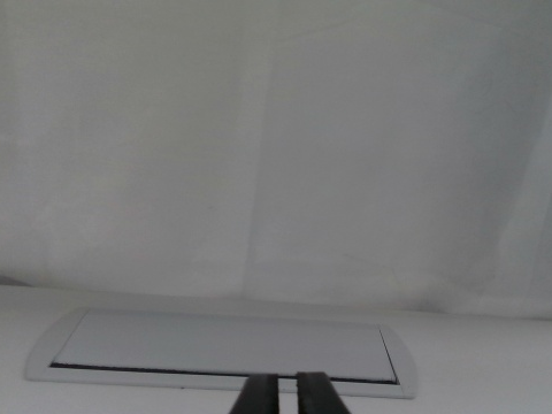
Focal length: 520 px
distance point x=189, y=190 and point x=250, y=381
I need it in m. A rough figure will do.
Approx. 0.45 metres
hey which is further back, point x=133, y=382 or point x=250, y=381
Point x=133, y=382
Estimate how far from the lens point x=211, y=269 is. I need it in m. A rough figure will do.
Approx. 0.57 metres
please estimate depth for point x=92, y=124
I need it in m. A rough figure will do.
Approx. 0.51 metres
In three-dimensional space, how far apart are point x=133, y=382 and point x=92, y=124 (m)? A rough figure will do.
Approx. 0.24 metres
